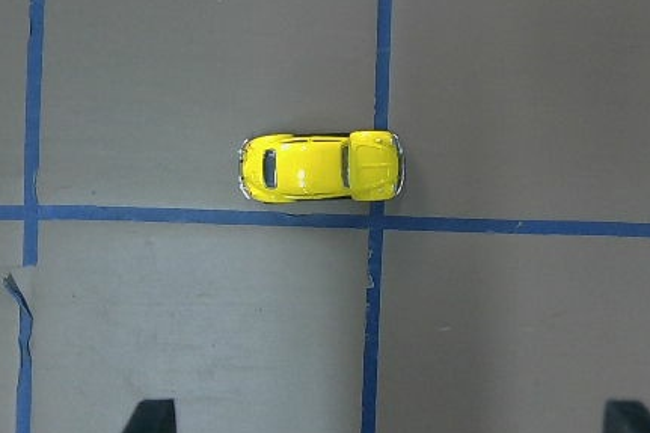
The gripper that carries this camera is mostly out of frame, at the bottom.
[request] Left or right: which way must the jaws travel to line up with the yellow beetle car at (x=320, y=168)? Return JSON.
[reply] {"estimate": "left"}
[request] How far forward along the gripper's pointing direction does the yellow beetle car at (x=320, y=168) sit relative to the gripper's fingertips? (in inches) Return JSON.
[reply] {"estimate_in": 11.6}
